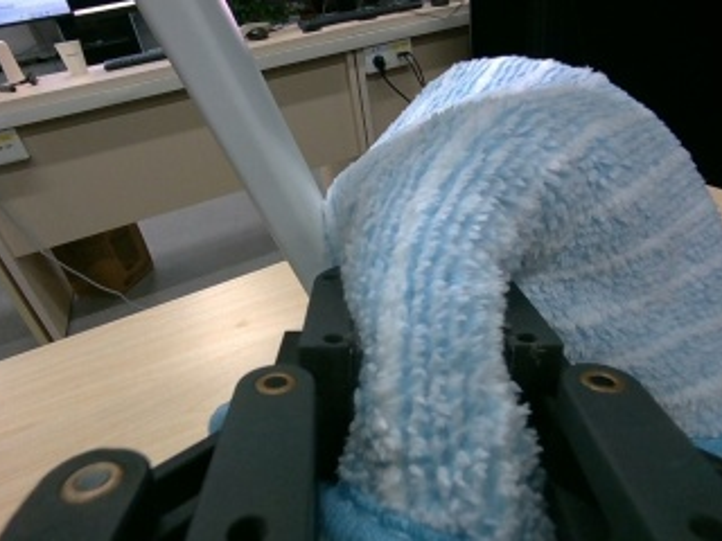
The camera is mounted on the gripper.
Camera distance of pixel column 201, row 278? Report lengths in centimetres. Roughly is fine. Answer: roughly 186 cm
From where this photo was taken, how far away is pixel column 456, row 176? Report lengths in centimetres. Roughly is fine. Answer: roughly 9 cm
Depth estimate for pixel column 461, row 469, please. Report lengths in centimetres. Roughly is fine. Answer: roughly 7 cm
